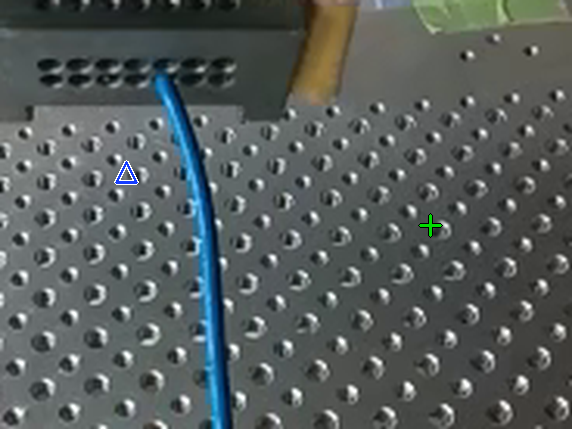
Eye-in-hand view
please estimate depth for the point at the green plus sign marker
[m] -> It's roughly 0.393 m from the lens.
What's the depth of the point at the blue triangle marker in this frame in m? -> Maybe 0.397 m.
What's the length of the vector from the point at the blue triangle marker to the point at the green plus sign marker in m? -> I get 0.128 m.
